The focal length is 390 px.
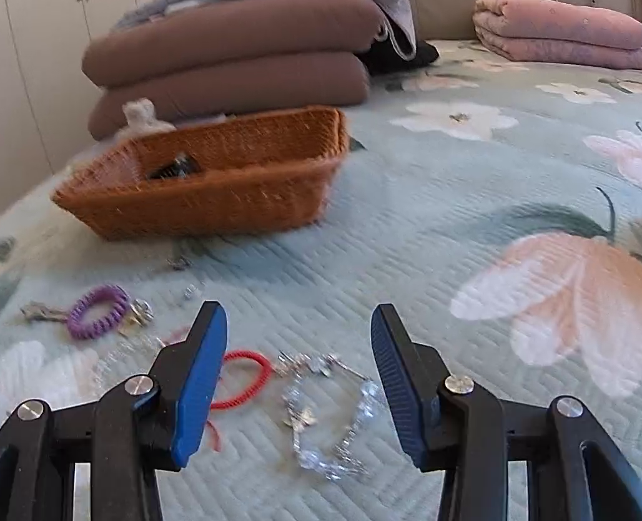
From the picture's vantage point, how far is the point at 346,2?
1.913 feet

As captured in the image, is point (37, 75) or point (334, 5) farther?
point (37, 75)

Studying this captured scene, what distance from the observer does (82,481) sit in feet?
0.490

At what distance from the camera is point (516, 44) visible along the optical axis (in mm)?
973

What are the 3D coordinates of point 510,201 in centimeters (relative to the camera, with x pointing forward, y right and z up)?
(31.7, 17.4, 4.9)

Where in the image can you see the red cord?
[245,375]

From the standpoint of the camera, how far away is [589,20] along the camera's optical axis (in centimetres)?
83.9

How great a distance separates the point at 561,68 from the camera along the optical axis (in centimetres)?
86.0

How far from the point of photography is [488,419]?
6.8cm

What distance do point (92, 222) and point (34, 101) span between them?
1.310 m

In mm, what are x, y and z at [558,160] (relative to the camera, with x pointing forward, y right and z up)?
(375, 280, 107)

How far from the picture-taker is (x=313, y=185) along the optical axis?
0.935 feet

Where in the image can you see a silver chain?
[326,410]

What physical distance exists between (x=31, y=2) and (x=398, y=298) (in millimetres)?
1722

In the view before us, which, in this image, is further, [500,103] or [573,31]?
[573,31]

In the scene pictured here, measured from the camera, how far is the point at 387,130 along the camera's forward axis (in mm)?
514

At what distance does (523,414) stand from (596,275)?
0.216 metres

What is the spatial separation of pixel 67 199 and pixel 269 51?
49.6 centimetres

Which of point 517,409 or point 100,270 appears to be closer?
point 517,409
